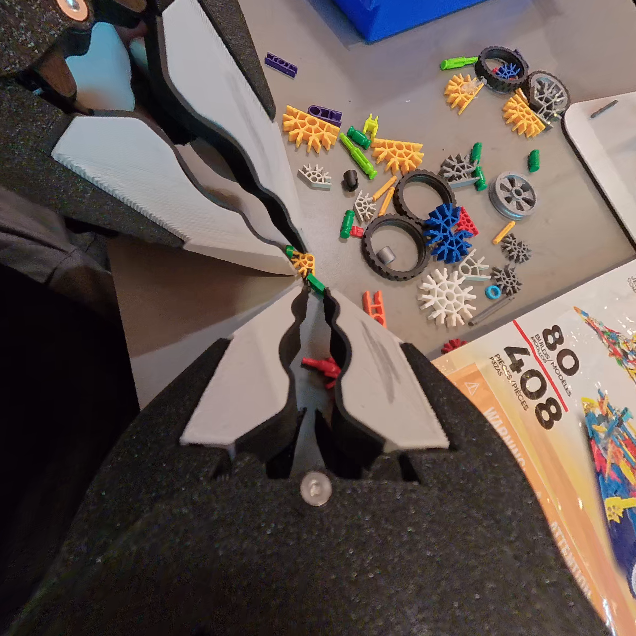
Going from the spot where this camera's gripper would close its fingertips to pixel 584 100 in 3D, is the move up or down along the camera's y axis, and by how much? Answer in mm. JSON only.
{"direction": "up", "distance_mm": 189}

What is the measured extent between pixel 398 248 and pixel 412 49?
0.605 ft

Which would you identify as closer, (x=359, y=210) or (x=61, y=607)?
(x=61, y=607)

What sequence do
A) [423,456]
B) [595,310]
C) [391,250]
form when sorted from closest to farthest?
1. [423,456]
2. [391,250]
3. [595,310]

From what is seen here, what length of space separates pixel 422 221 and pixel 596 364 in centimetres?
14.6

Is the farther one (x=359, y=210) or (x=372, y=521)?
(x=359, y=210)

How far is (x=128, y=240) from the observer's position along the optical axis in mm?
143

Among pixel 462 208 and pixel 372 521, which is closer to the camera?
pixel 372 521

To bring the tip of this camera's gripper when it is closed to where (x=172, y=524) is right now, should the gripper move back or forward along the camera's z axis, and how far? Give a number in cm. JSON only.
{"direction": "back", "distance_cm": 10.6}

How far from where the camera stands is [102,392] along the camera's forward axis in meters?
0.126

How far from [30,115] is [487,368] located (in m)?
0.204

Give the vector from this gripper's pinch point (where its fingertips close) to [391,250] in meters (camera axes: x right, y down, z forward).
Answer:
(0.044, -0.027, 0.011)

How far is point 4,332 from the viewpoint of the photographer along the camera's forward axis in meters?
0.117

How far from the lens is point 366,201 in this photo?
173 mm

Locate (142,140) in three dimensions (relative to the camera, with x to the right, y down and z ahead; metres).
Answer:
(-0.056, -0.056, 0.084)

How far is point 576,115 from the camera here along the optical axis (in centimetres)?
23.7

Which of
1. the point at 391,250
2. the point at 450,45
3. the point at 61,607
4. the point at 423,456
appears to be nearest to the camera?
the point at 61,607

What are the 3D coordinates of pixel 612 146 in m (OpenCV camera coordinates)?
(0.261, -0.152, 0.237)

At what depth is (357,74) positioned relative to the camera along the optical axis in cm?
20.2

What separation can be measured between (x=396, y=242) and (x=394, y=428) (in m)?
0.137

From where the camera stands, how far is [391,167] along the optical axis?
18.8 centimetres

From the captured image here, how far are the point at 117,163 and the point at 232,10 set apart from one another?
6.4cm

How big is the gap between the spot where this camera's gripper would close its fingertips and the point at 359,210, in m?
0.064

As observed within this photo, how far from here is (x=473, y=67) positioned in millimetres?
230

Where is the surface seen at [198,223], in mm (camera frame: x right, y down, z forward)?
(-46, -37, 103)

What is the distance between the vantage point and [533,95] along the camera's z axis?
22.1 centimetres

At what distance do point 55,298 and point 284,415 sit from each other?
15.6 centimetres
